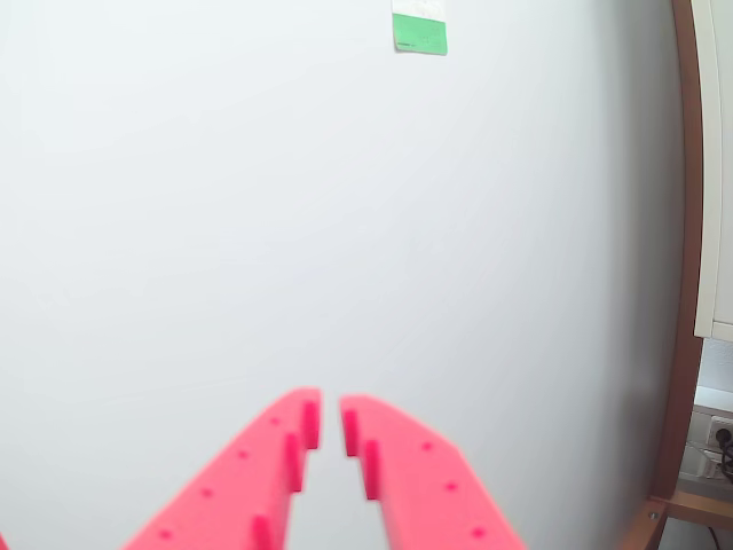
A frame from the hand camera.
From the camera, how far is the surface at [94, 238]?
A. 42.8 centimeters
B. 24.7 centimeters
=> B.
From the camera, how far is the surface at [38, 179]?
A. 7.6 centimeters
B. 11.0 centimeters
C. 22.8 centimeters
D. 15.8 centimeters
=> C.
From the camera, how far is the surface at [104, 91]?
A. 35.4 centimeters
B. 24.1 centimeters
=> B.
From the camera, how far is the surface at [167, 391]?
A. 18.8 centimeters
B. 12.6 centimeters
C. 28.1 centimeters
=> C.
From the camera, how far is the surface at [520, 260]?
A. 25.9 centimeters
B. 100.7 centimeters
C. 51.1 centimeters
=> C.
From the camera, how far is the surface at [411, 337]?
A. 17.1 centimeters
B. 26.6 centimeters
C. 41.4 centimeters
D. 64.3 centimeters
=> C.
